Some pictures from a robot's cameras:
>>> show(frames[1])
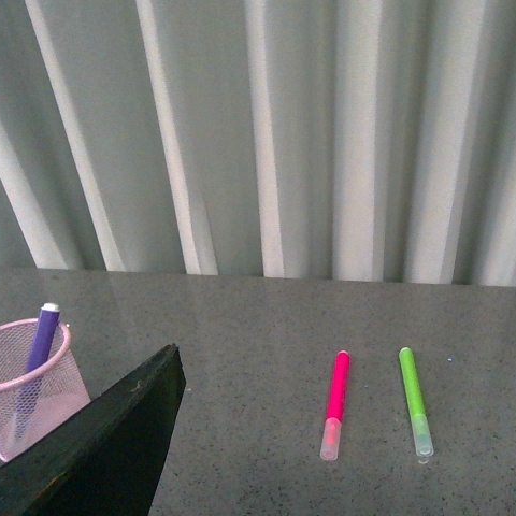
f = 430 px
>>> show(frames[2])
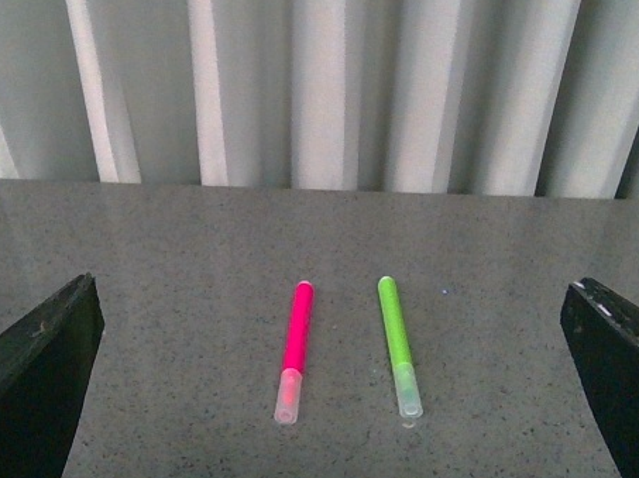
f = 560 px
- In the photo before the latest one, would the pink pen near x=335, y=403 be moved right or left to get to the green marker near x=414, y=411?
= right
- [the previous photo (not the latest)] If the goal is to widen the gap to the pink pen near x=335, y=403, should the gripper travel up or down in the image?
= up
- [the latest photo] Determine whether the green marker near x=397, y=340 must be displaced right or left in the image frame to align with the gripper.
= left
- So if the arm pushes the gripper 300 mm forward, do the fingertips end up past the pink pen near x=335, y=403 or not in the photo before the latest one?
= Yep.
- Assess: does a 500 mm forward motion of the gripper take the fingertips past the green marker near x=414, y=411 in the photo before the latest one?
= Yep.
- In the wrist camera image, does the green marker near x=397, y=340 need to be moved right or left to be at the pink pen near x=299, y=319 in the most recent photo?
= left
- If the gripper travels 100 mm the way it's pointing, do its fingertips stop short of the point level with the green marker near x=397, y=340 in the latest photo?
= Yep.
